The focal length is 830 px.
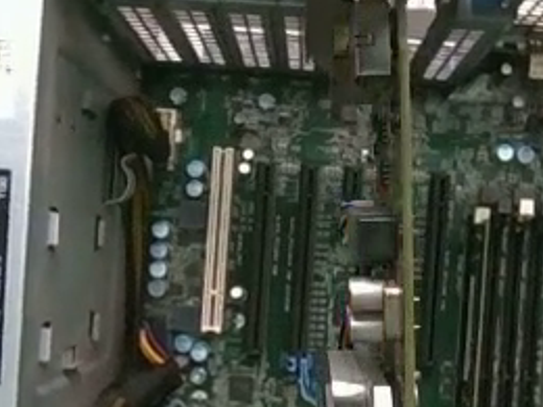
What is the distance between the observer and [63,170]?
0.937ft

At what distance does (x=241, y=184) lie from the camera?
391 millimetres

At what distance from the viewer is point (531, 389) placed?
0.378m

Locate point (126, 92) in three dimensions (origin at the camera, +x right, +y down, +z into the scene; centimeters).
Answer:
(-6.3, -4.8, 36.8)

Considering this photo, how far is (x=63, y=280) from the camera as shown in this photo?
291 mm

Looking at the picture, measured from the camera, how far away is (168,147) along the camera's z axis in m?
0.341

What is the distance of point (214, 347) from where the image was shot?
0.386 metres

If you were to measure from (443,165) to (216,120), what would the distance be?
0.110 metres

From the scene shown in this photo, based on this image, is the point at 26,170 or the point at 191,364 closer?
the point at 26,170

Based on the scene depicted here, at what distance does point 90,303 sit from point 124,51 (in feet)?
0.355

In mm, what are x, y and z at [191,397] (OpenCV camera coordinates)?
(-38, 92, 385)

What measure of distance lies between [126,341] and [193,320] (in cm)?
3.3

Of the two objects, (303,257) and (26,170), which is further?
(303,257)

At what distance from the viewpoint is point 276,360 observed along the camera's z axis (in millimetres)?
385

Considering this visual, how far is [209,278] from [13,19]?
15.8 cm

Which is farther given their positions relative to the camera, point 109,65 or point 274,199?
point 274,199

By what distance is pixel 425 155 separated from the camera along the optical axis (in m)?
0.390
